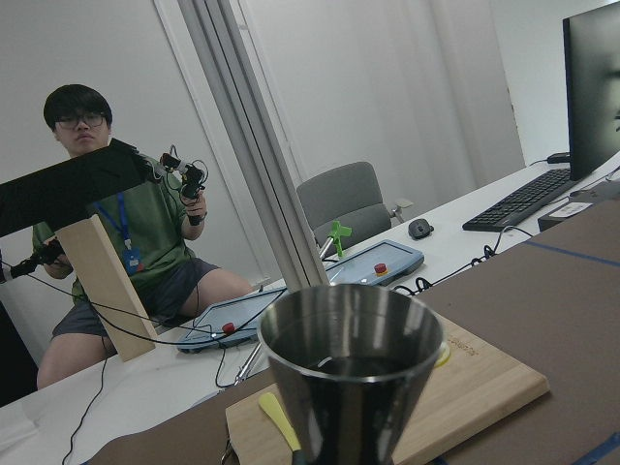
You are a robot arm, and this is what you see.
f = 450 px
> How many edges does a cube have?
A cube has twelve edges.
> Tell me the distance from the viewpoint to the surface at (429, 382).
52 cm
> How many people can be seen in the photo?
There is one person in the photo.
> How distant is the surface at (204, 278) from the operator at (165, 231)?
27 cm
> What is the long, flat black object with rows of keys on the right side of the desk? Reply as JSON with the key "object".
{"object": "keyboard"}
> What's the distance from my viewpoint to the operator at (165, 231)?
165 cm
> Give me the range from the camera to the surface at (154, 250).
162 cm
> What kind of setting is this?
An indoor office or lab workspace
